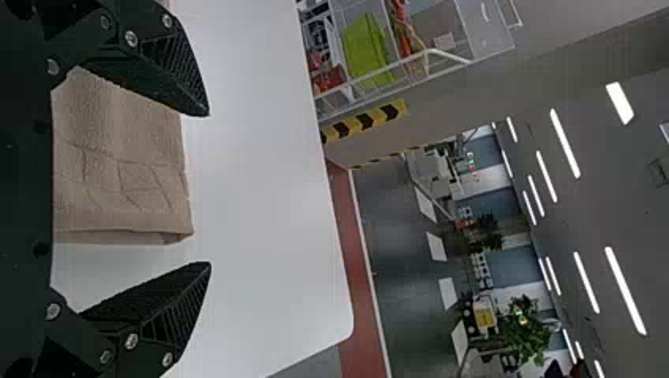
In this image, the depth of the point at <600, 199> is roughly 5.0 m.
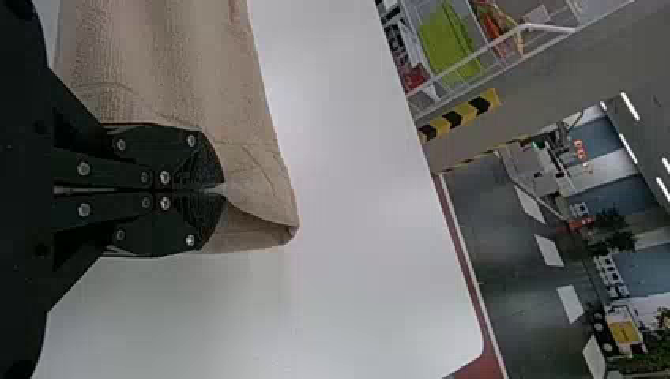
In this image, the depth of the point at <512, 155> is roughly 6.7 m.
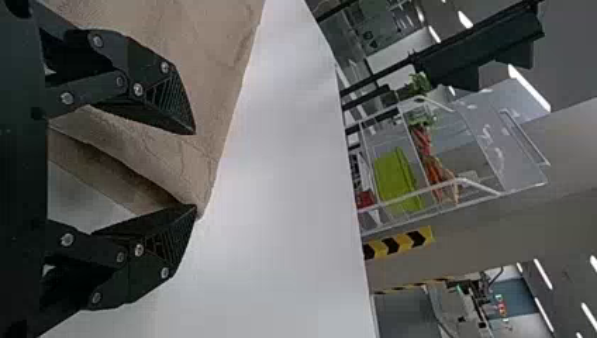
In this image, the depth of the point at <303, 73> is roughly 0.7 m.
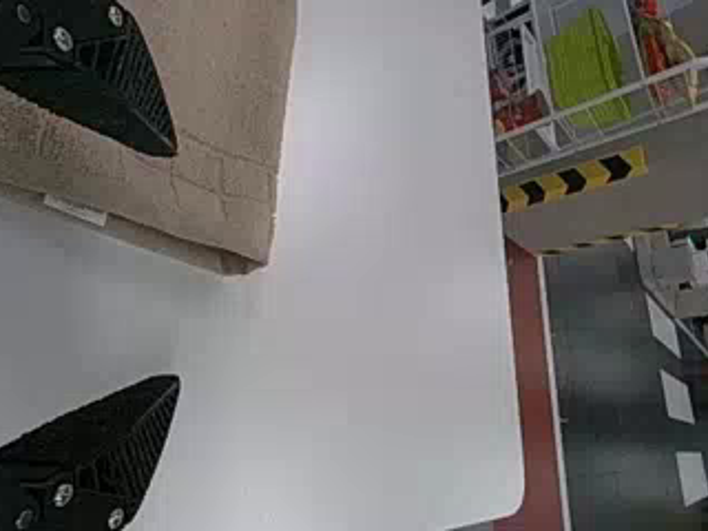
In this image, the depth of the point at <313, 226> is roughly 0.4 m.
